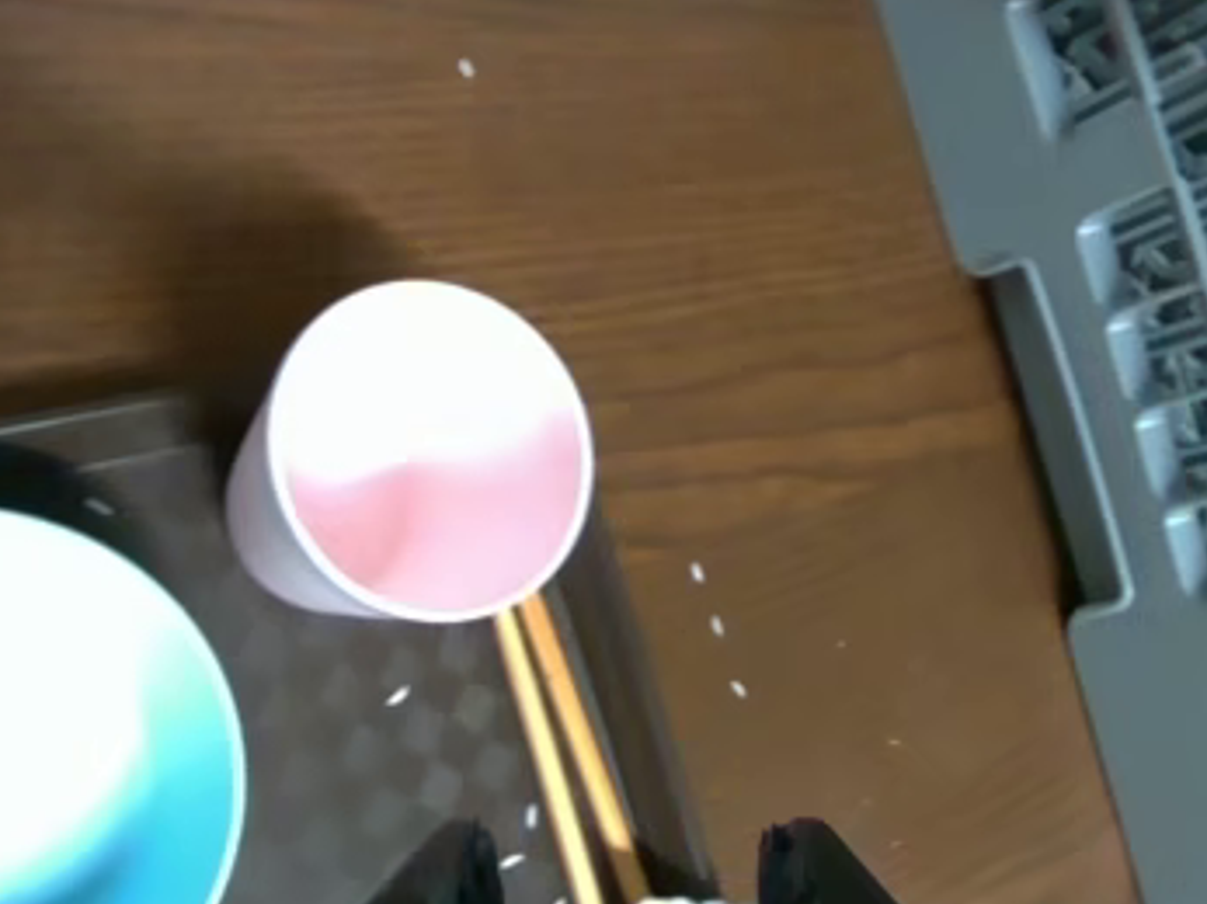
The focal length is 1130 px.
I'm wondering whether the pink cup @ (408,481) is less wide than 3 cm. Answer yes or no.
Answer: No
